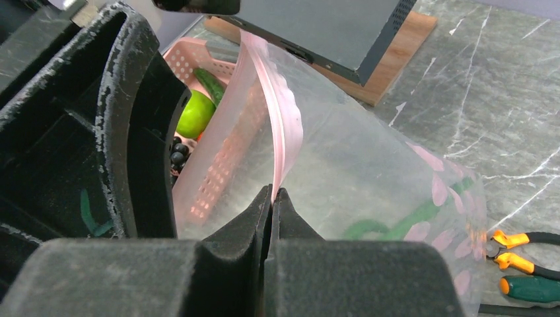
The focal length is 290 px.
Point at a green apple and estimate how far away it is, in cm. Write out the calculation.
Location: (199, 109)
Opposite edges: (188, 137), (205, 95)
Apparent span = sqrt((205 - 188)^2 + (137 - 95)^2) = 45 px
Physical span: about 7.5 cm
Distance = focal length * physical span / apparent span = 290 * 7.5 / 45 = 48.3 cm
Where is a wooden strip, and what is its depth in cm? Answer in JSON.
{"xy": [419, 24], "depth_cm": 52.4}
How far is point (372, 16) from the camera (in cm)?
23.5
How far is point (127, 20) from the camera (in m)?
0.089
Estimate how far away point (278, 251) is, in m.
0.033
